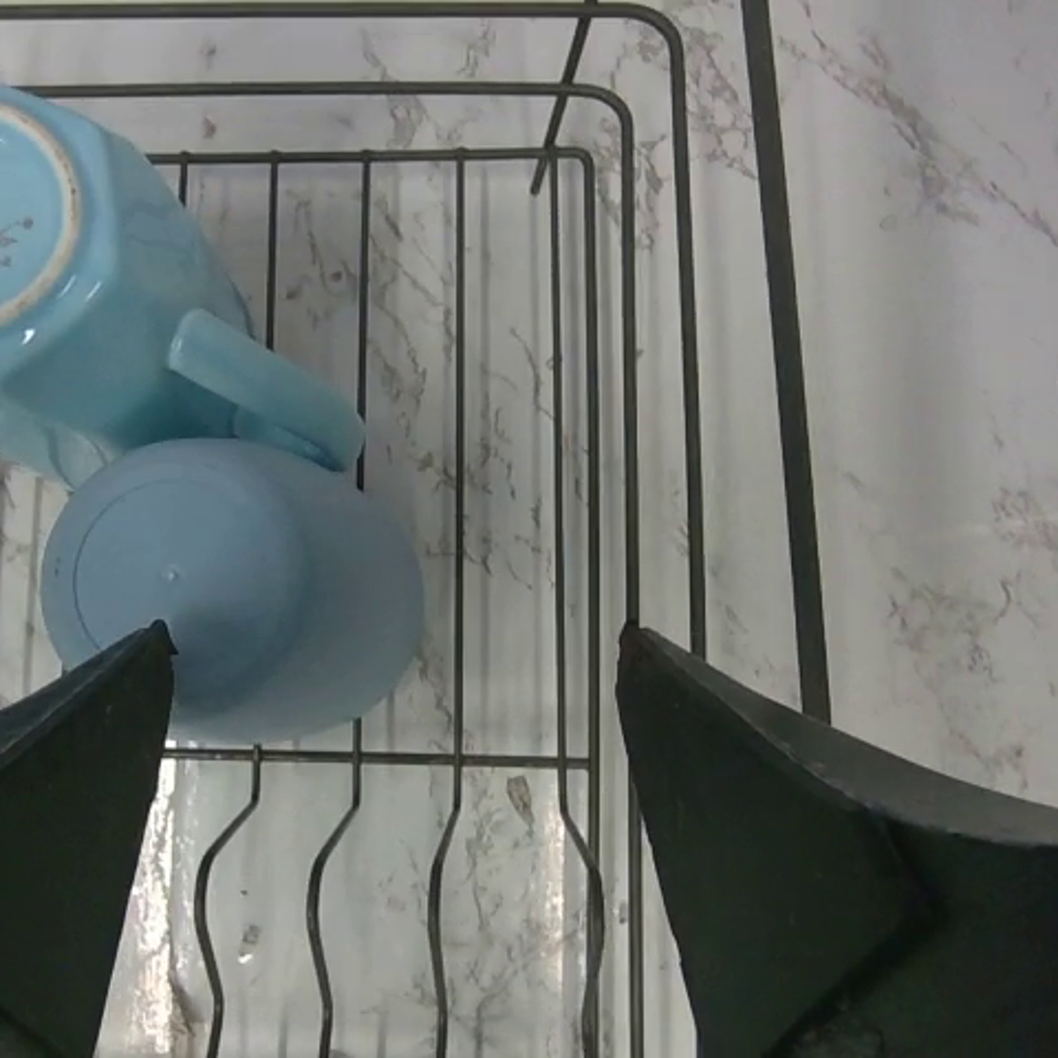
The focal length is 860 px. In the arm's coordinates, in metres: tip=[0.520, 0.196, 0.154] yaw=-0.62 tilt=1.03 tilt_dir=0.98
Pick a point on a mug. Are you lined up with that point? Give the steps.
Mug: pixel (283, 583)
Spot straight below the gripper: (407, 658)
Gap right in the picture ≈ -0.020 m
Gap up in the picture ≈ 0.012 m
Picture right, in the arm's axes = (cos(yaw), sin(yaw)) = (cos(-0.62), sin(-0.62)) = (0.814, -0.581)
Picture up, in the arm's axes = (-sin(yaw), cos(yaw)) = (0.581, 0.814)
Move = gap right × picture right + gap up × picture up = -0.020 × (0.814, -0.581) + 0.012 × (0.581, 0.814) = (-0.009, 0.021) m
Target = tip + move = (0.520, 0.196) + (-0.009, 0.021) = (0.511, 0.217) m
Distance to move = √((-0.009)² + 0.021²) = 0.023 m
Lined up (within 0.02 m)? 0.023 ≥ 0.02, so no
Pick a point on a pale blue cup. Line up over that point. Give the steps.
Pale blue cup: pixel (23, 276)
Spot straight below the gripper: (407, 658)
Gap right in the picture ≈ -0.069 m
Gap up in the picture ≈ 0.069 m
Picture right, in the arm's axes = (cos(yaw), sin(yaw)) = (cos(-0.62), sin(-0.62)) = (0.814, -0.581)
Picture up, in the arm's axes = (-sin(yaw), cos(yaw)) = (0.581, 0.814)
Move = gap right × picture right + gap up × picture up = -0.069 × (0.814, -0.581) + 0.069 × (0.581, 0.814) = (-0.016, 0.096) m
Target = tip + move = (0.520, 0.196) + (-0.016, 0.096) = (0.504, 0.292) m
Distance to move = √((-0.016)² + 0.096²) = 0.097 m
Lined up before the move (within 0.02 m)? 0.097 ≥ 0.02, so no
